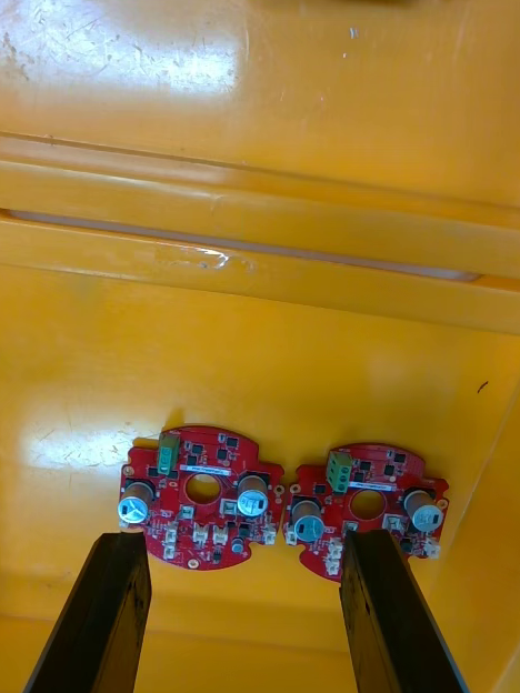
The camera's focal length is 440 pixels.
Tell me the distance between the spot at [291, 278] and the boards located at [202, 496].
Answer: 16.0 centimeters
Could you tell me how far apart the spot at [303, 308] and the spot at [435, 234] really are?
Answer: 8.4 centimeters
need distance the spot at [459, 491] to the spot at [389, 485]
Answer: 4.3 centimeters
How far does the spot at [291, 278] lie from the point of view of this shot?
Answer: 13.8 centimeters
how far away is the spot at [459, 491] from the camera in this shot
Answer: 25.2 centimeters
Looking at this photo, what's the depth of the spot at [303, 308]?
Answer: 20.9 centimeters
Identify whichever of the spot at [456, 451] and the spot at [435, 234] lies farther from the camera.
Answer: The spot at [456, 451]
Estimate depth: the boards located at [202, 496].
Answer: 24.9 centimeters
